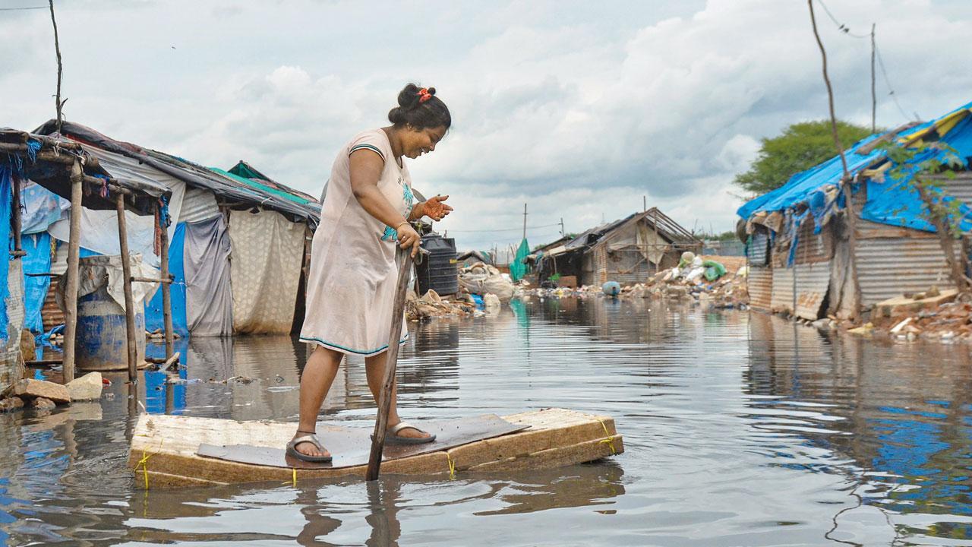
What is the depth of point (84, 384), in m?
7.113
